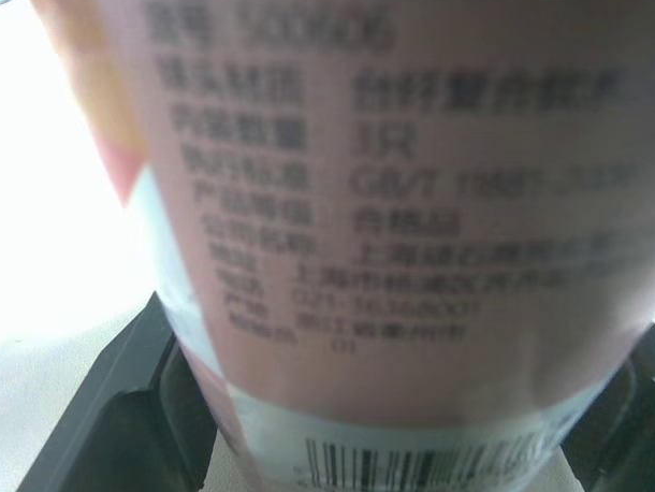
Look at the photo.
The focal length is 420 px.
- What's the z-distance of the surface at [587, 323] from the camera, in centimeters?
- 4.8 centimeters
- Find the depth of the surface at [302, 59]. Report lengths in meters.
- 0.034 meters
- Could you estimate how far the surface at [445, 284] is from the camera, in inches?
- 1.6 inches
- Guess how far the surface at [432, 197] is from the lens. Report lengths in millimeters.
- 38 millimeters
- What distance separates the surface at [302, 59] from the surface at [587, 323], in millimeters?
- 42 millimeters
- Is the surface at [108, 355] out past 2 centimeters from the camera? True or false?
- true
